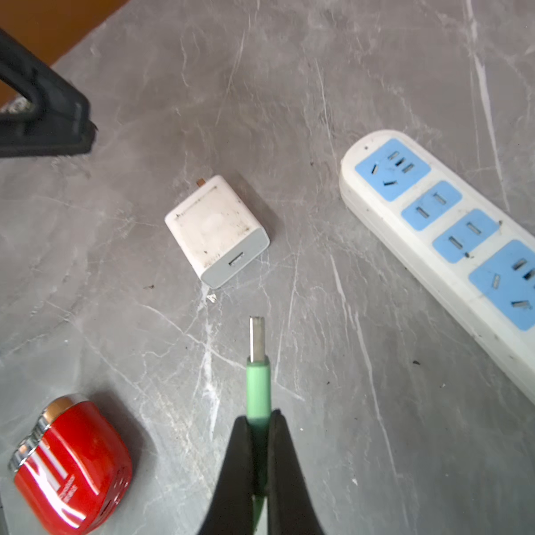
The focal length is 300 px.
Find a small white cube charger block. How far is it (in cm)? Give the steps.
Pixel: (221, 236)
Edge pixels: (186, 197), (243, 267)
Span in pixels = sqrt((243 - 186)^2 + (267 - 197)^2) = 90 px
Physical span ≈ 6.2 cm
Distance from the camera = focal length * physical span / span in pixels = 300 * 6.2 / 90 = 20.7 cm
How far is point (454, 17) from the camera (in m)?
0.257
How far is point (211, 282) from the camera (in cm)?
21.1
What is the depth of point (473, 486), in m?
0.151
